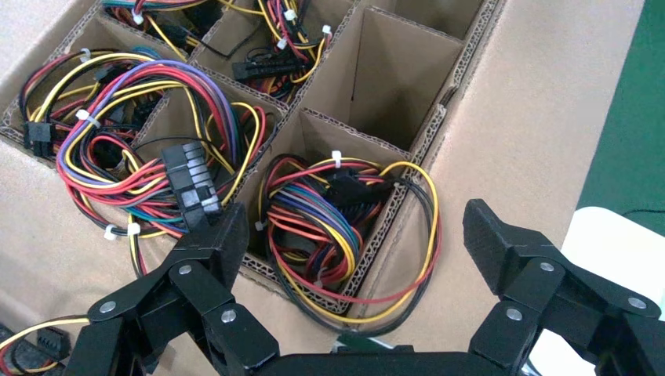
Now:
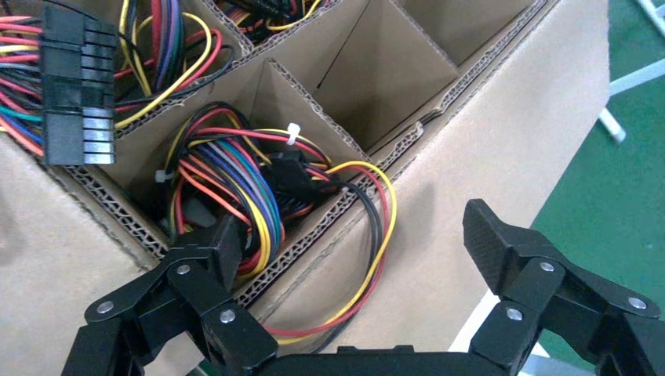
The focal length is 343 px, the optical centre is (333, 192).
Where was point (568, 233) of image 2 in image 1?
out of view
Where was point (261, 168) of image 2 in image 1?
[326, 192]
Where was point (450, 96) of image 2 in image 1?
[460, 70]
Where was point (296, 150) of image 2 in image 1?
[345, 168]
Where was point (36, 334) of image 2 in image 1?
hidden
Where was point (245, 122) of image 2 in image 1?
[302, 160]
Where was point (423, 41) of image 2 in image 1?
[419, 31]
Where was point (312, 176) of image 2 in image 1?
[366, 182]
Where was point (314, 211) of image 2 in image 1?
[383, 207]
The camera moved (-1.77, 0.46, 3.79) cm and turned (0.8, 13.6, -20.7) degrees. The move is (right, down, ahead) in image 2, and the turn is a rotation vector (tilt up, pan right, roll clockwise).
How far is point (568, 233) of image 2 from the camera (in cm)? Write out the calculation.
Match in image 1: out of view, so can't triangulate
Depth by eye ≈ 140.8 cm
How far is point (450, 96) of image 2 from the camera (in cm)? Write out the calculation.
Match in image 1: (460, 70)
Lens distortion: small
Without the rotation = (460, 70) rotated by (-0.8, -13.6, 20.7) degrees = (406, 118)
Shift in x = 406 - 450 = -44 px
Pixels from centre = 406 - 333 = 73 px
Depth = (focal length * move right - pixels from centre * move ahead) / shift = (343 * (-1.77) - 73 * 3.79) / (-44) = (-607.11 - 276.67) / (-44) = -883.78 / (-44) = 20.1 cm
